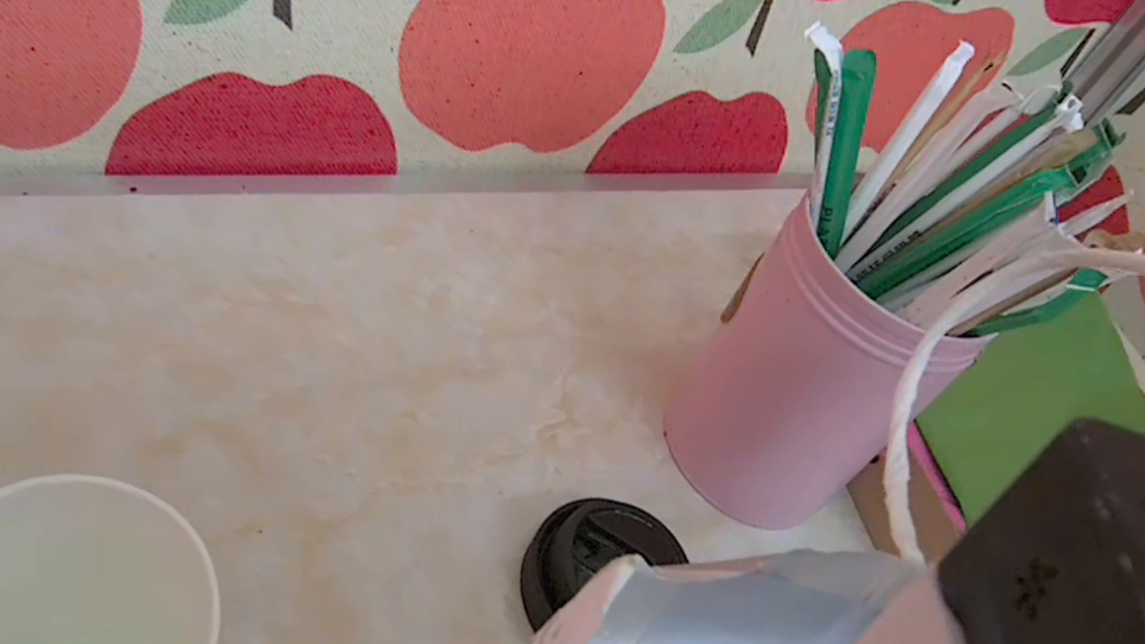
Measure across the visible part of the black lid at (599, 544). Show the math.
Physical span ≈ 7.6 cm
Edge pixels: (520, 580), (655, 520)
Span in the image = √((655 − 520)² + (580 − 520)²) = 148 px
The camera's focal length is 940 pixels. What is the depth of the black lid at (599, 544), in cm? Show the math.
Depth = focal length × physical span ÷ span in the image = 940 × 7.6 ÷ 148 = 48.3 cm
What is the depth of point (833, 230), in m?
0.44
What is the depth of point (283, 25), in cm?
50.5
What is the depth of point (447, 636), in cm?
44.1
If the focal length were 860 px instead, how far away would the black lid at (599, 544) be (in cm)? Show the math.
Depth = focal length × physical span ÷ span in the image = 860 × 7.6 ÷ 148 = 44.2 cm
